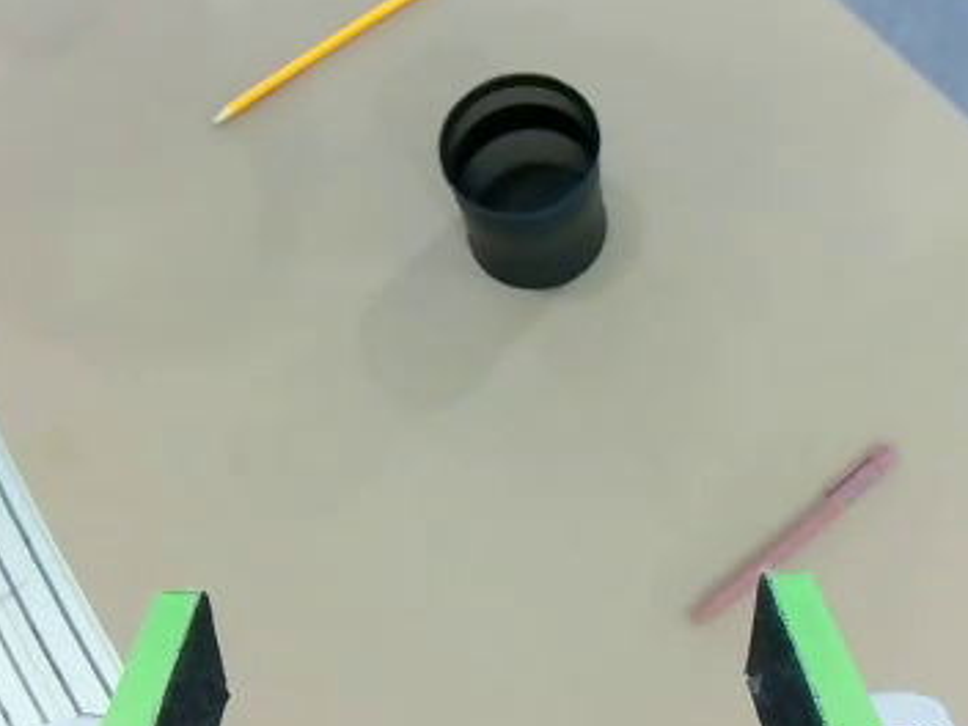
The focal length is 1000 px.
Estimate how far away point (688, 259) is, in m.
0.561
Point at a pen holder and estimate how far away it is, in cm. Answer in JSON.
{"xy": [521, 136], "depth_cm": 54.7}
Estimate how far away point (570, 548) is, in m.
0.519
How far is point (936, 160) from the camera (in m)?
0.555
